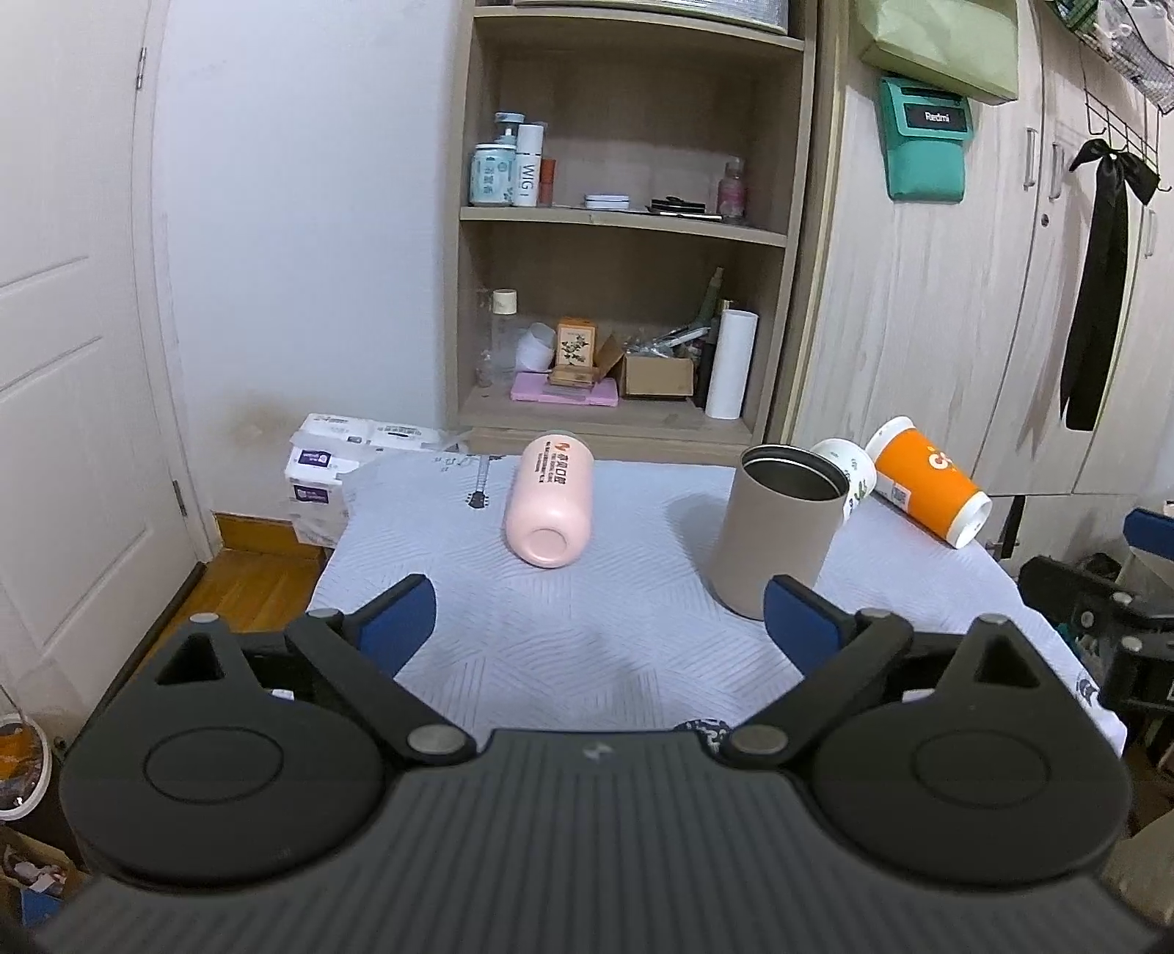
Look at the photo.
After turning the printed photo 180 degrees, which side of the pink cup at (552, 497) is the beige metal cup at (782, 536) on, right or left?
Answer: Left.
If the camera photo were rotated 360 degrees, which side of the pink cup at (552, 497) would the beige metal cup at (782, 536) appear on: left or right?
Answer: Right.
